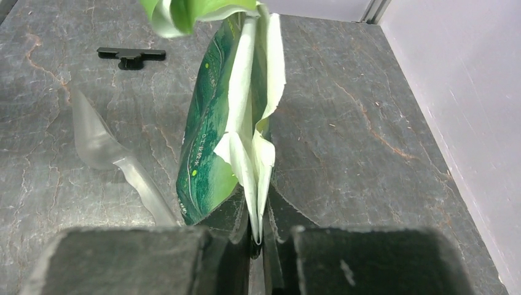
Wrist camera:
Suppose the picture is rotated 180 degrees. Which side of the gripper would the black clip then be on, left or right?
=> right
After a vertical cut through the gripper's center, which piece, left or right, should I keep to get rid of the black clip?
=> right
